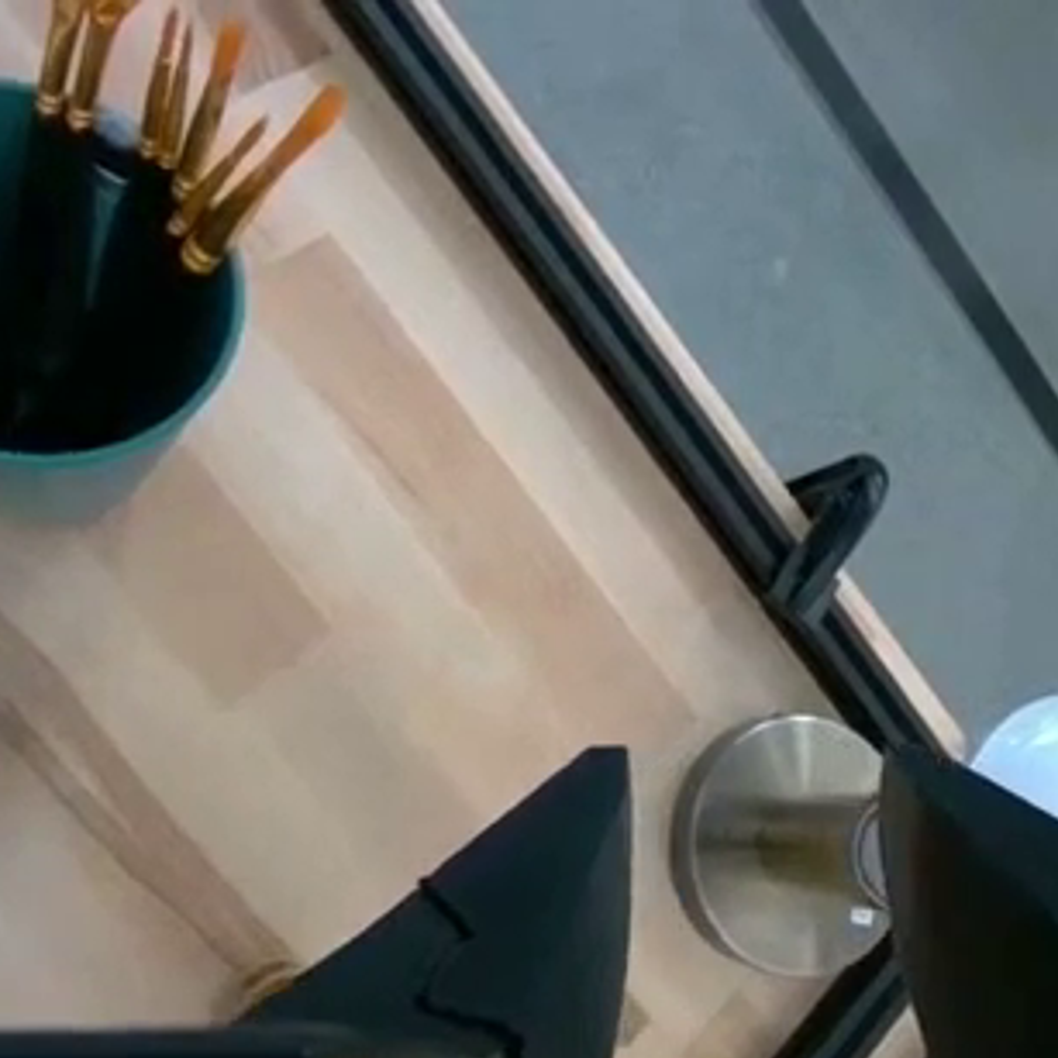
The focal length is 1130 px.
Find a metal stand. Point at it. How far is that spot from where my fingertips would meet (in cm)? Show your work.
Where the fingertips would meet: pixel (783, 802), depth ≈ 10.9 cm
Metal stand: pixel (773, 821), depth ≈ 41.7 cm
Forward = object depth − fingertip depth = 41.7 − 10.9 = 30.8 cm
Right of the fingertips ≈ 2.6 cm
Down from the fingertips ≈ 6.0 cm
Distance = √(forward² + right² + down²) = √(30.8² + 2.6² + 6.0²) = 31.5 cm
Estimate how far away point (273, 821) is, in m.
0.358
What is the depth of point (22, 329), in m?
0.285
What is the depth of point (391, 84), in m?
0.412
